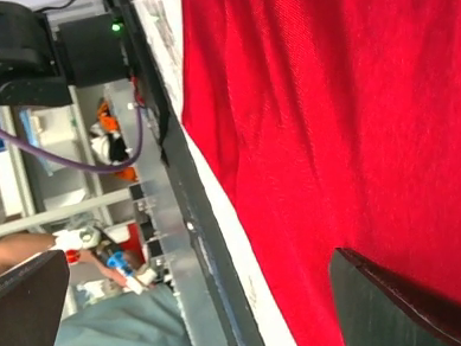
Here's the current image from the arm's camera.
**Question:** Robot, is the red cloth located at (388,76) under 10cm from your finger tips?
(a) Yes
(b) No
**Answer:** (a)

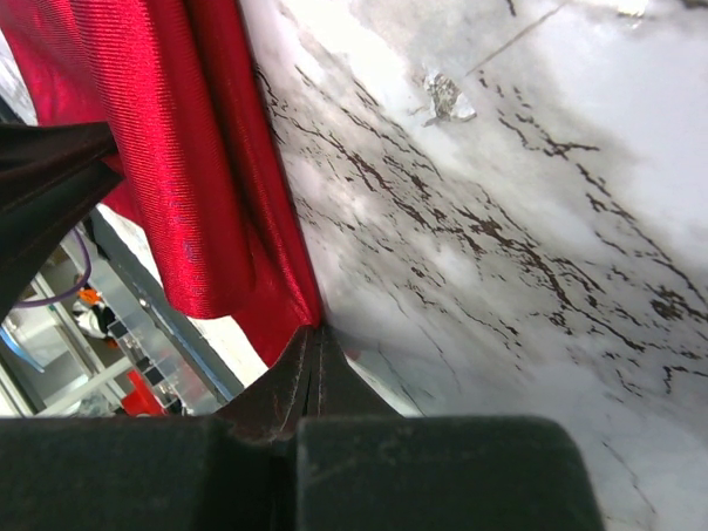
**Question:** Robot, is the red cloth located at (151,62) under 4cm from your finger tips?
(a) No
(b) Yes
**Answer:** (a)

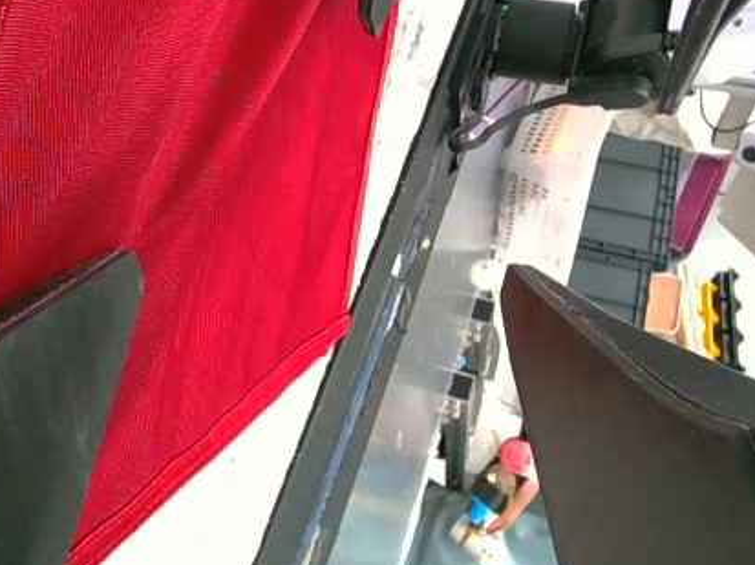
**Question:** Robot, is the red cloth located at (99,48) under 9cm from your finger tips?
(a) No
(b) Yes
**Answer:** (b)

